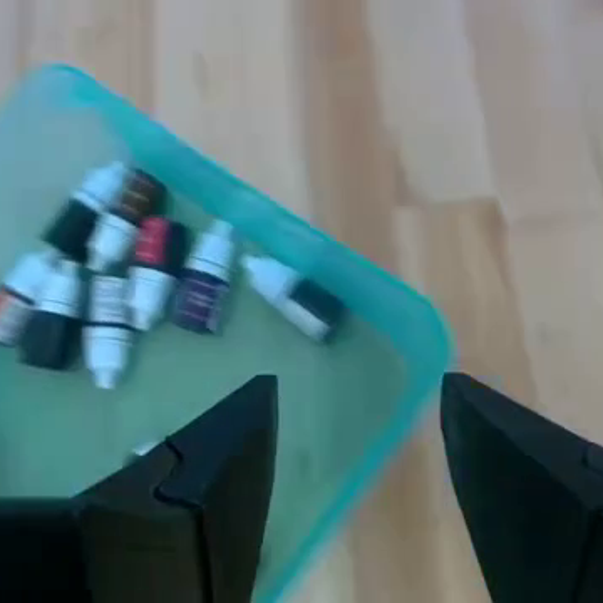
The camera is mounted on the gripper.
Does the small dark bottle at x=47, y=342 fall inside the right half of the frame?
No.
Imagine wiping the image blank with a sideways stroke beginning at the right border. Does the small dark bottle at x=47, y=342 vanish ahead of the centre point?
No.
